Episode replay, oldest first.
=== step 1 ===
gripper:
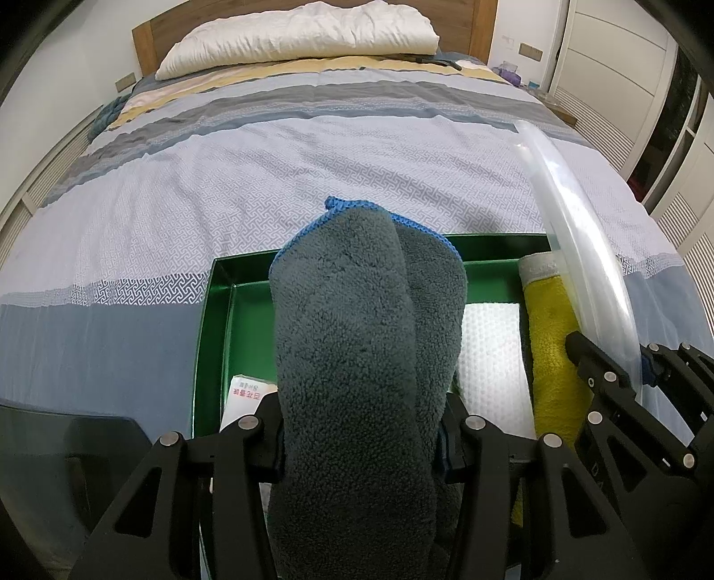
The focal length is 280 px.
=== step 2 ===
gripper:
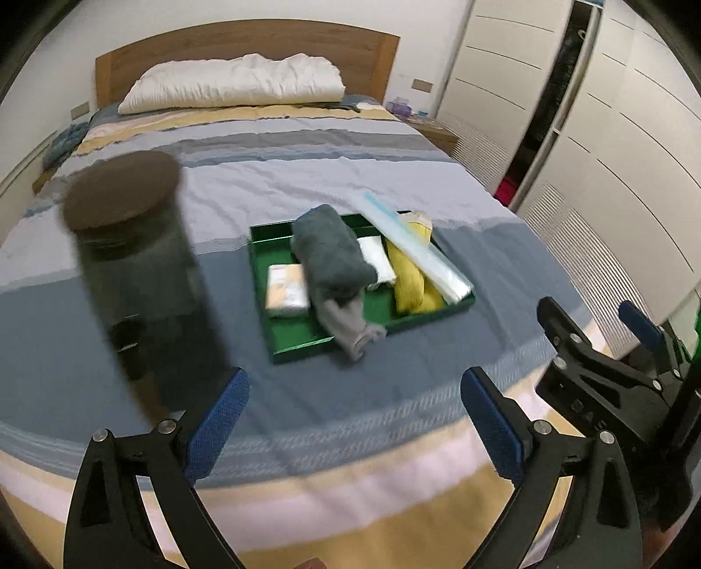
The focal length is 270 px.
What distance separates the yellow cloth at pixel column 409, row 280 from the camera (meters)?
0.368 metres
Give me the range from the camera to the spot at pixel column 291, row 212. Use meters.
0.471 metres
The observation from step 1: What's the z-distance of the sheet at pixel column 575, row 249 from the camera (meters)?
0.140 metres
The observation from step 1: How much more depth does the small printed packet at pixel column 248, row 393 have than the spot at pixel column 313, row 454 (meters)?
0.064 metres
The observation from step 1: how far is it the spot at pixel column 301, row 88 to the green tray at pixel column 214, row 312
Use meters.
0.542 metres
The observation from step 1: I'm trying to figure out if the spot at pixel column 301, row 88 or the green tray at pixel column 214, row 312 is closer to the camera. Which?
the green tray at pixel column 214, row 312
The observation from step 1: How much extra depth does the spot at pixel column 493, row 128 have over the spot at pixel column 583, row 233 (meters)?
0.220 metres
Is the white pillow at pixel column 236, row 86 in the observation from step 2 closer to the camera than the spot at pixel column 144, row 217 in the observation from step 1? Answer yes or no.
no
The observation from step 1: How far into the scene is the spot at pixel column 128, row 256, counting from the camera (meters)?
0.213 metres
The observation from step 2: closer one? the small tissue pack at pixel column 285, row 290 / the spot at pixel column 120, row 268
the spot at pixel column 120, row 268
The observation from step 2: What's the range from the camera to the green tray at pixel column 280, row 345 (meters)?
0.310 metres
